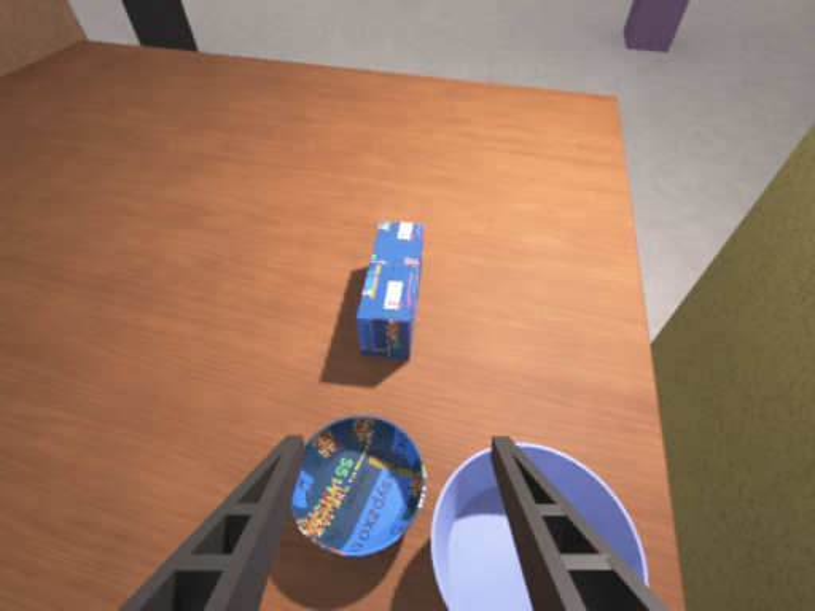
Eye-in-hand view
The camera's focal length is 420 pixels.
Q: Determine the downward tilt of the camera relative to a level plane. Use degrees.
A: 49°
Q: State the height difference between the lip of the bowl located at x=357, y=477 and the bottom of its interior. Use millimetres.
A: 23 millimetres
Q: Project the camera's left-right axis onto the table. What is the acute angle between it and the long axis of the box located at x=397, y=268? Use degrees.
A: 83°
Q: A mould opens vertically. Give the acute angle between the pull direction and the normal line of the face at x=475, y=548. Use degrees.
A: 0°
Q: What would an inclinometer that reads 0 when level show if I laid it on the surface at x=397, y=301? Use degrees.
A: 0°
